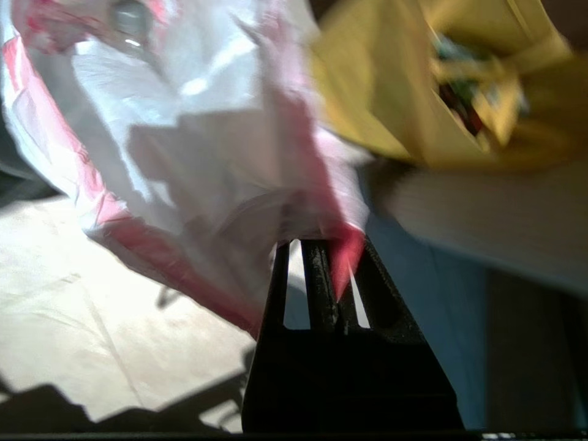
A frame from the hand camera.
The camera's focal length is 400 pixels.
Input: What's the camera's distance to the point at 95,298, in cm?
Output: Around 64 centimetres
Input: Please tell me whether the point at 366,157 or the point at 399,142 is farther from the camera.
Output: The point at 366,157
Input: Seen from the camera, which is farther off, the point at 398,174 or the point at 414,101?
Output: The point at 398,174
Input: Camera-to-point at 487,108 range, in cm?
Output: Around 42 centimetres
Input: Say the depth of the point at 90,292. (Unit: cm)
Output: Around 64 centimetres
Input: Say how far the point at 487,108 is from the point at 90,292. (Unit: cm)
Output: Around 63 centimetres
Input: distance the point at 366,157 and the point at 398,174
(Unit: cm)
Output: Around 8 centimetres
